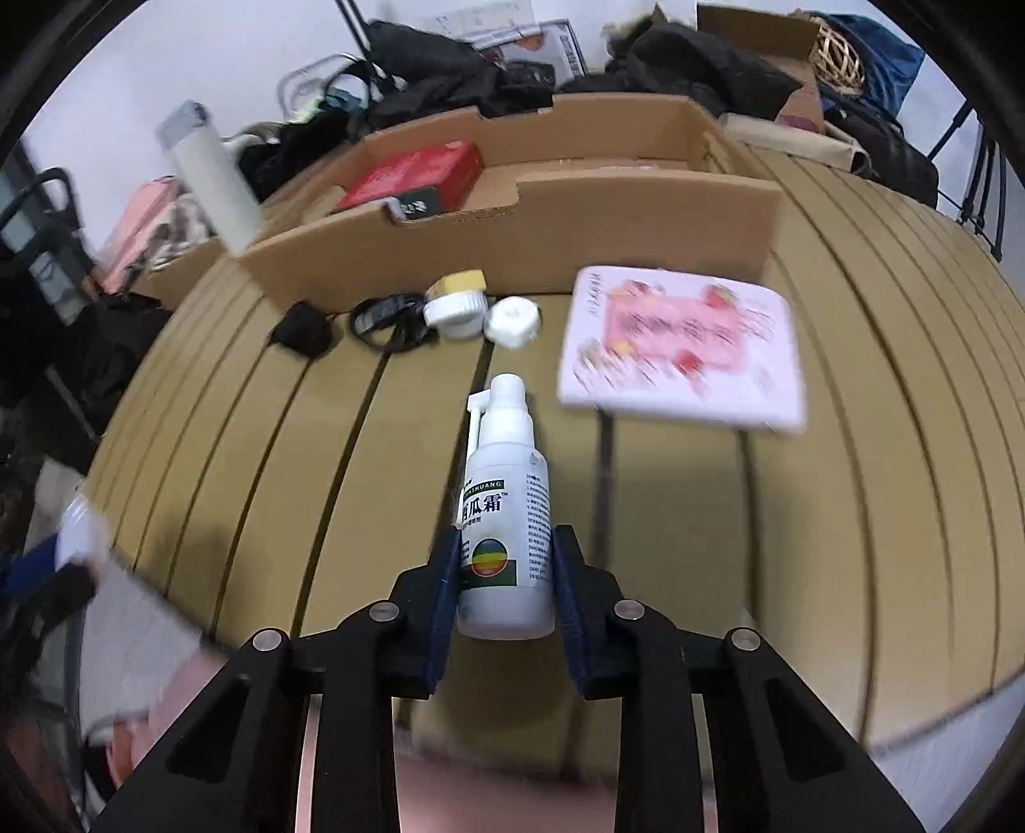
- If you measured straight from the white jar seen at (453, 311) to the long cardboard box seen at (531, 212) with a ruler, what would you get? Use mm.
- About 60 mm apart.
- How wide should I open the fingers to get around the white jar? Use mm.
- About 31 mm.
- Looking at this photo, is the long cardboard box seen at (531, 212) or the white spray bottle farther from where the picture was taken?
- The long cardboard box is further.
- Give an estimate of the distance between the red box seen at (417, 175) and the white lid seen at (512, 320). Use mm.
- ~177 mm
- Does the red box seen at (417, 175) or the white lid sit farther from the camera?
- The red box, it's more distant.
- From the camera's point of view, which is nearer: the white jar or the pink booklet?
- Looks like the pink booklet.
